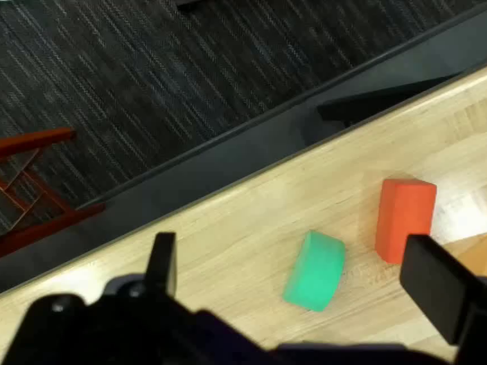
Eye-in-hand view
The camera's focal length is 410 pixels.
[request] Give me the range from the camera to the red block at (405, 217). I need it in centimeters. A rough figure will do.
[reply] 38
[request] Estimate how far the green half-round block at (316, 272) lies from the red block at (405, 217) in the physical scene. I need it in centimeters. A rough figure will do.
[reply] 10
[request] How long do you think the red block at (405, 217) is (centimeters)? A rough figure will do.
[reply] 8
[request] What is the distance between the camera and the green half-round block at (316, 272) (centimeters)? A rough figure will do.
[reply] 40
